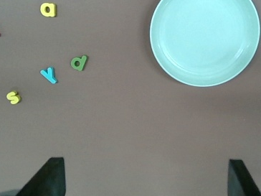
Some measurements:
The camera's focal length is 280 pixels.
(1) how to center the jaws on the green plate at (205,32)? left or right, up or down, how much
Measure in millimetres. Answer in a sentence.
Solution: Aiming the tool tip at the green plate at (205,32) without moving forward requires 85 millimeters to the right and 77 millimeters up.
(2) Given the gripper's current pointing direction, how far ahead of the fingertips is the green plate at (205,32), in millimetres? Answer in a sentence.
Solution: The gripper's remaining advance to be level with the green plate at (205,32) is 367 millimeters.
